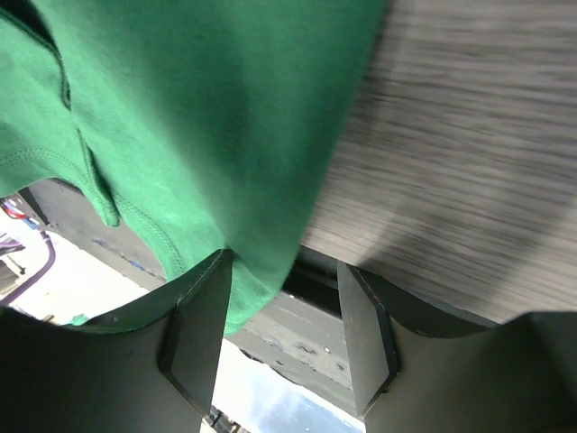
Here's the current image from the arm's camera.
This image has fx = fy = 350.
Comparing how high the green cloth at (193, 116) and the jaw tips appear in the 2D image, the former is higher.
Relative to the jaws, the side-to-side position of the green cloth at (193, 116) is 1 inch to the left.
